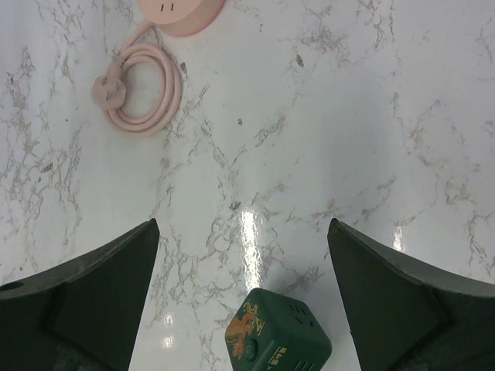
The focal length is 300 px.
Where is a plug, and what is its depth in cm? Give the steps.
Position in the image: (109, 93)
Edge pixels: (92, 85), (123, 83)
Span in the image = √((123 − 92)² + (85 − 83)²) = 31 px
Physical span ≈ 3.2 cm
Distance from the camera = focal length × physical span ÷ span in the image = 300 × 3.2 ÷ 31 = 31.0 cm
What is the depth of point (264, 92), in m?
0.295
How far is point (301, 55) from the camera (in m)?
0.283
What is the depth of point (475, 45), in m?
0.232
